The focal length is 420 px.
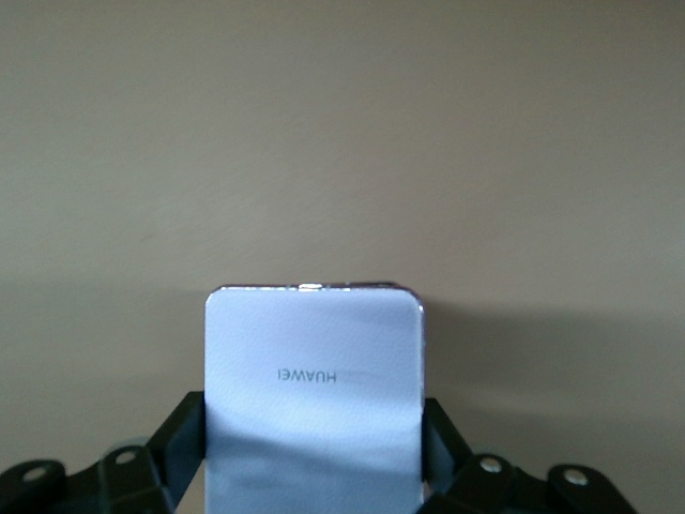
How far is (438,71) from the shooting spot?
19.1 centimetres

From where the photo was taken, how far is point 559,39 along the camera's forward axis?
0.617 feet

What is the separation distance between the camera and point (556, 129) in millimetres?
186

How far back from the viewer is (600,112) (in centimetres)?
18.5

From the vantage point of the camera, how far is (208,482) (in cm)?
13.4

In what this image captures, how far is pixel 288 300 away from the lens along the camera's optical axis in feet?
0.439

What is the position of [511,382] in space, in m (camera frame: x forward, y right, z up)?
(0.183, 0.074, -0.055)

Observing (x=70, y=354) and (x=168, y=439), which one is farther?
(x=70, y=354)

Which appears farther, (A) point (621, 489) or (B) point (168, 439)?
(A) point (621, 489)

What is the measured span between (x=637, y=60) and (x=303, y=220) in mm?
167

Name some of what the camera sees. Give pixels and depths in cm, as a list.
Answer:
- phone (314, 387): 13.1 cm

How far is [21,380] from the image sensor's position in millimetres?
198

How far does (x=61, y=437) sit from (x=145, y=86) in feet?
0.569

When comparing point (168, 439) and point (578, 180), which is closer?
point (168, 439)

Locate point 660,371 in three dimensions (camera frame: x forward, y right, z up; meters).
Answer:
(0.179, 0.138, -0.049)

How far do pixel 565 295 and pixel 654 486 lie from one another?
0.294 feet

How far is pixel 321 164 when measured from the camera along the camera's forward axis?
19.3 cm

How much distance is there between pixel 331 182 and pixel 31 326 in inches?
6.34
